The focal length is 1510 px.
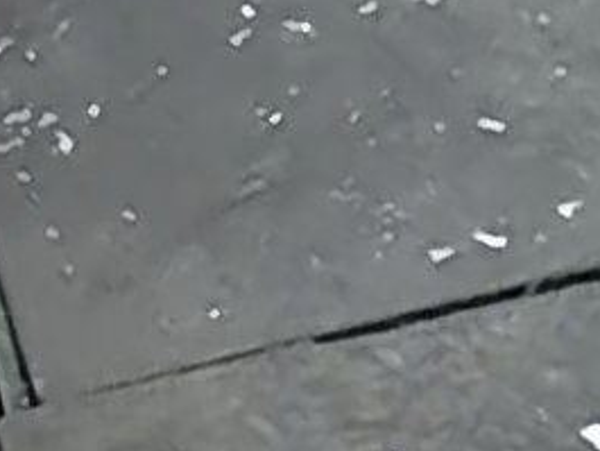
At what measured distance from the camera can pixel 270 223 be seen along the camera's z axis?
29.01 inches

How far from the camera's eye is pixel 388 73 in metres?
0.85

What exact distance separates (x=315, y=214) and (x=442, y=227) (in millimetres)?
63

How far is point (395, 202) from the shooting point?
0.74 metres

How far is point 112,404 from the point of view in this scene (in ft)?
2.02

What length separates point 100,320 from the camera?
66.9 centimetres

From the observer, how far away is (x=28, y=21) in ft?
3.06

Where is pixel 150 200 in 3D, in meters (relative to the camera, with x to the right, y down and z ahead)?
(-0.075, -0.013, 0.761)

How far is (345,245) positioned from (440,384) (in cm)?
10.9

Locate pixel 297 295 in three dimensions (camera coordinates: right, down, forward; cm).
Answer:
(-0.1, 3.1, 67.5)

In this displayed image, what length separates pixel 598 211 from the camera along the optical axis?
72.3 centimetres

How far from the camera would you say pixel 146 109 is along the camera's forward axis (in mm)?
840

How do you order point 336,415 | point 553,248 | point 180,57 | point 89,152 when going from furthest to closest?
1. point 180,57
2. point 89,152
3. point 553,248
4. point 336,415

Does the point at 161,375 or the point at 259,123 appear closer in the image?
the point at 161,375

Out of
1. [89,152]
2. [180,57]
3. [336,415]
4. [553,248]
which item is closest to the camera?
[336,415]

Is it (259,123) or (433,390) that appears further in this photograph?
(259,123)

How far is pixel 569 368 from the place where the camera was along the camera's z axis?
62.6 centimetres

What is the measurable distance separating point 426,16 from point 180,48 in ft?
0.48

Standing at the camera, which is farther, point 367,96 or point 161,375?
point 367,96

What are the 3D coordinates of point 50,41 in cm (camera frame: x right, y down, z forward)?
(-15.2, -11.2, 91.4)

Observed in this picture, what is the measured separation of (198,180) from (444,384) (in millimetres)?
206

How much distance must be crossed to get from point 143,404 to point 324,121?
246 millimetres

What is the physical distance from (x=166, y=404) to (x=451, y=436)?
11.4cm
